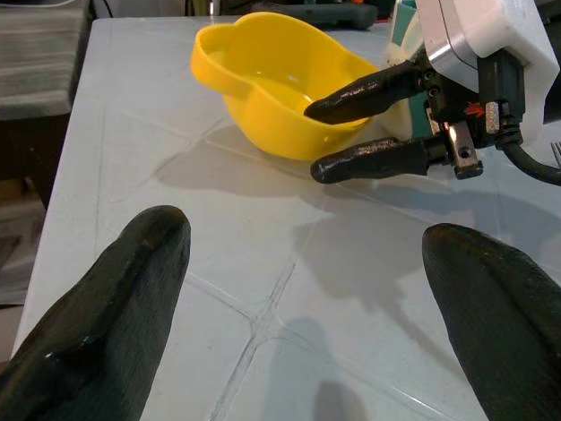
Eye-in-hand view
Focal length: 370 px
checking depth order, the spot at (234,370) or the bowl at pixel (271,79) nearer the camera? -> spot at (234,370)
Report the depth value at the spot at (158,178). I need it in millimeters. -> 234
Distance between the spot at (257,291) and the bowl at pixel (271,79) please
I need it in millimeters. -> 180
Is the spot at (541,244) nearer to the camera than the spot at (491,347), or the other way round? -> spot at (491,347)
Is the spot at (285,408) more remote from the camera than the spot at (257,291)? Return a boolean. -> false
